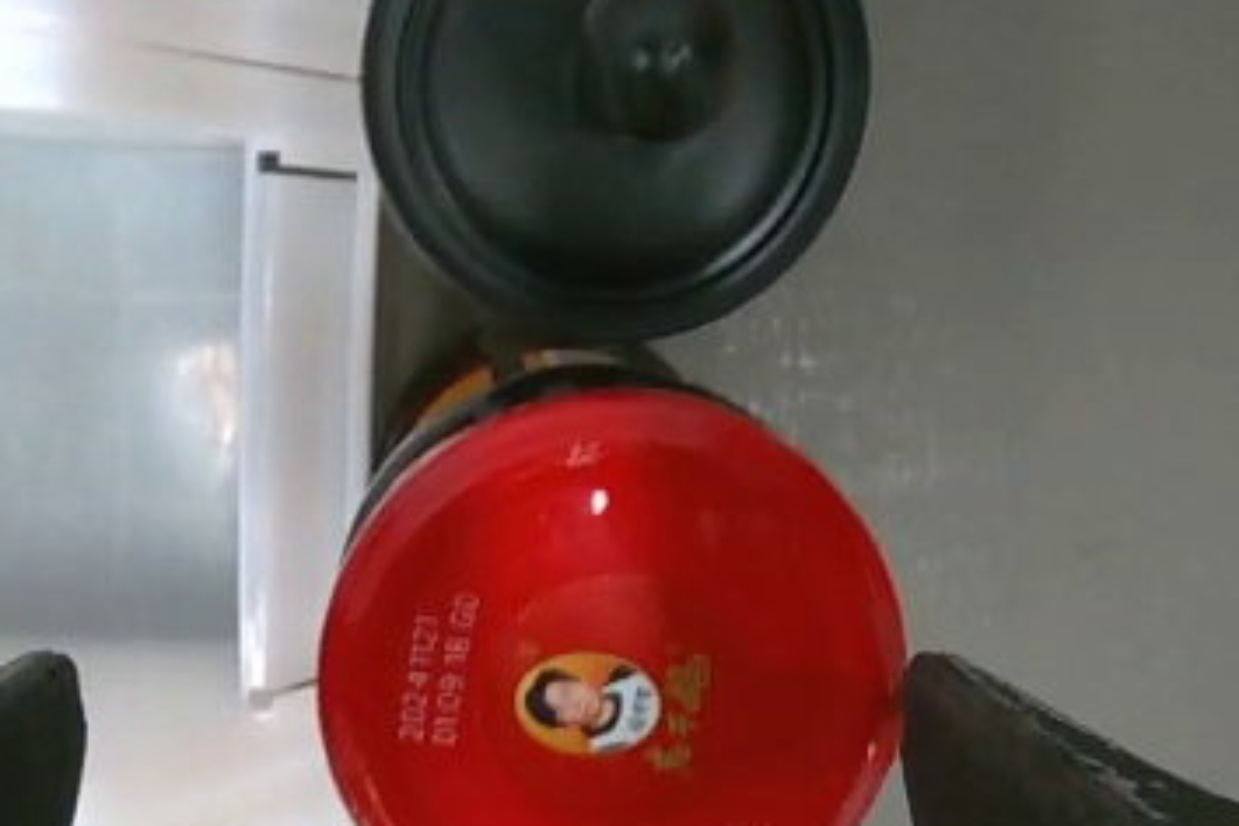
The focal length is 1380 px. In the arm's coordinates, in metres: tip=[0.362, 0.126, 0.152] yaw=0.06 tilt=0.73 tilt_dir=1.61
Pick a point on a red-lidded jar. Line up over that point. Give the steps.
Red-lidded jar: pixel (614, 677)
Where the gripper would land: (490, 682)
Offset right in the picture ≈ 0.014 m
Offset up in the picture ≈ 0.000 m
Picture right, in the arm's axes = (cos(yaw), sin(yaw)) = (cos(0.06), sin(0.06)) = (0.998, 0.060)
Picture up, in the arm's axes = (-sin(yaw), cos(yaw)) = (-0.060, 0.998)
Move = offset right * picture right + offset up * picture up = 0.014 * (0.998, 0.060) + 0.000 * (-0.060, 0.998) = (0.014, 0.001) m
Goal = tip + move = (0.362, 0.126) + (0.014, 0.001) = (0.376, 0.127) m
Length of the move = sqrt(0.014^2 + 0.001^2) = 0.014 m
Lined up to begin with (within 0.02 m)? 0.014 < 0.02, so yes
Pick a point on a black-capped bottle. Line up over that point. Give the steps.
Black-capped bottle: pixel (621, 75)
Where the gripper would land: (490, 682)
Offset right in the picture ≈ 0.012 m
Offset up in the picture ≈ 0.062 m
Picture right, in the arm's axes = (cos(yaw), sin(yaw)) = (cos(0.06), sin(0.06)) = (0.998, 0.060)
Picture up, in the arm's axes = (-sin(yaw), cos(yaw)) = (-0.060, 0.998)
Move = offset right * picture right + offset up * picture up = 0.012 * (0.998, 0.060) + 0.062 * (-0.060, 0.998) = (0.008, 0.063) m
Goal = tip + move = (0.362, 0.126) + (0.008, 0.063) = (0.370, 0.189) m
Length of the move = sqrt(0.008^2 + 0.063^2) = 0.064 m
Lined up to begin with (within 0.02 m)? 0.064 >= 0.02, so no
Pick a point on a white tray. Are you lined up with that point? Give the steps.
White tray: pixel (299, 348)
Where the gripper would land: (490, 682)
Offset right in the picture ≈ -0.032 m
Offset up in the picture ≈ 0.033 m
Picture right, in the arm's axes = (cos(yaw), sin(yaw)) = (cos(0.06), sin(0.06)) = (0.998, 0.060)
Picture up, in the arm's axes = (-sin(yaw), cos(yaw)) = (-0.060, 0.998)
Move = offset right * picture right + offset up * picture up = -0.032 * (0.998, 0.060) + 0.033 * (-0.060, 0.998) = (-0.034, 0.031) m
Goal = tip + move = (0.362, 0.126) + (-0.034, 0.031) = (0.328, 0.157) m
Length of the move = sqrt((-0.034)^2 + 0.031^2) = 0.046 m
Lined up (within 0.02 m)? 0.046 >= 0.02, so no
